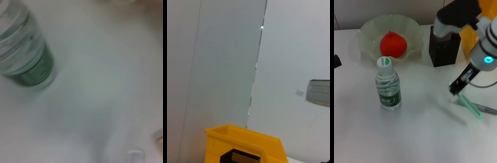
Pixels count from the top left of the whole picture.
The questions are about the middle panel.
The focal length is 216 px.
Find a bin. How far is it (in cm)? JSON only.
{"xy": [237, 143], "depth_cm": 57.2}
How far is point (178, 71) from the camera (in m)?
0.576
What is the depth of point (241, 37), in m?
0.812
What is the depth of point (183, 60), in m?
0.584
